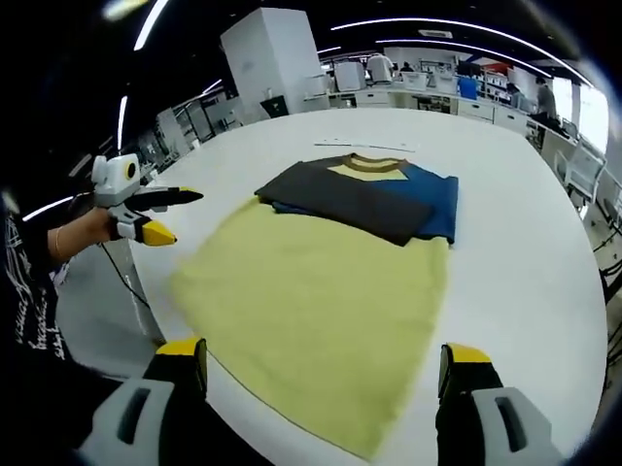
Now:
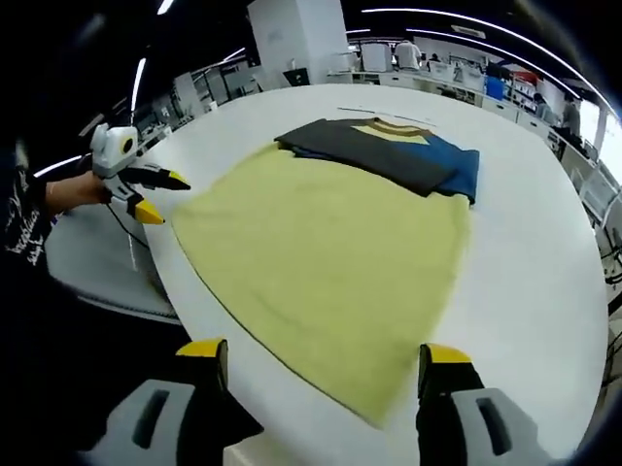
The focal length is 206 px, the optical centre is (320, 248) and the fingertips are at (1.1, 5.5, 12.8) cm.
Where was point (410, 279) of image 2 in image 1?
[388, 338]
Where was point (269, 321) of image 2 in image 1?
[266, 382]
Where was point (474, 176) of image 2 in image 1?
[453, 210]
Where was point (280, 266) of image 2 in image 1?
[270, 334]
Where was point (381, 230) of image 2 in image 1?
[359, 292]
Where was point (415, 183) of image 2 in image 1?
[393, 232]
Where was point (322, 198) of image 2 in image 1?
[302, 261]
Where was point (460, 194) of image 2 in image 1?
[438, 237]
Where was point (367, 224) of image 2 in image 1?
[346, 287]
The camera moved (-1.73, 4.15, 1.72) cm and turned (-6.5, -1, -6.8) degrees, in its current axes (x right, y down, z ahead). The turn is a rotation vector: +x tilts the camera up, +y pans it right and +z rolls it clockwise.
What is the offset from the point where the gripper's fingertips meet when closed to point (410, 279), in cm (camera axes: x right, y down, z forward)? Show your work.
In image 1: (388, 338)
Lens distortion: too large to triangulate
Depth ~ 15.0 cm
Right of the camera ~ 7.1 cm
Down from the camera ~ 2.4 cm
From the fingertips = (right, down, depth) - fingertips = (7.1, 2.4, 15.0) - (1.1, 5.5, 12.8) = (6.0, -3.1, 2.2) cm
Between the fingers? no
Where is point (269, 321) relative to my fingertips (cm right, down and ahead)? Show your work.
In image 1: (266, 382)
Lens distortion: too large to triangulate
Depth ~ 14.6 cm
Right of the camera ~ -3.9 cm
Down from the camera ~ 5.6 cm
From the fingertips = (right, down, depth) - fingertips = (-3.9, 5.6, 14.6) - (1.1, 5.5, 12.8) = (-5.0, 0.1, 1.8) cm
Between the fingers? no
